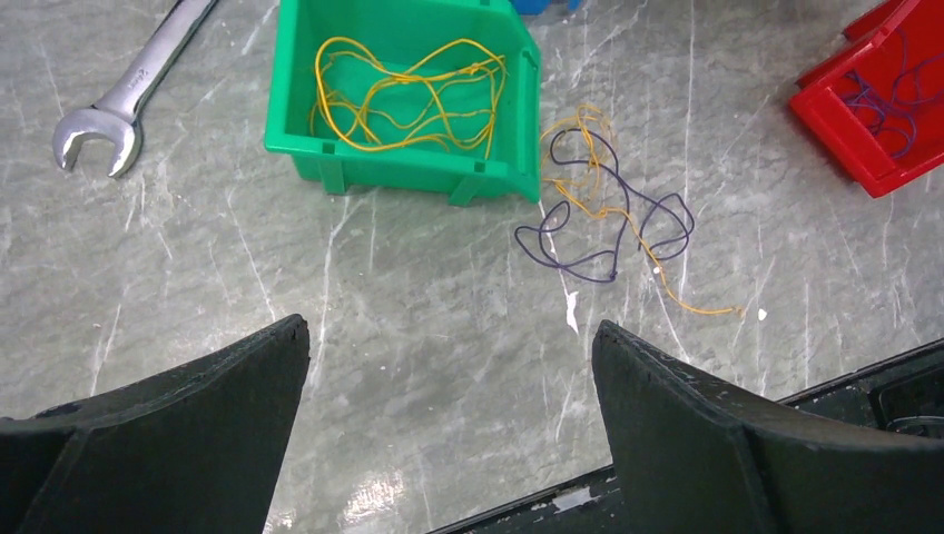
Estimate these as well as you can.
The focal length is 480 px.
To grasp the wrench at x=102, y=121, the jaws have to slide left.
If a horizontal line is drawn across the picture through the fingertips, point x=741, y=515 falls below it.
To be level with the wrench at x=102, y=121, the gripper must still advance 192 millimetres.
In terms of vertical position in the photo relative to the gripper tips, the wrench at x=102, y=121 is further up.
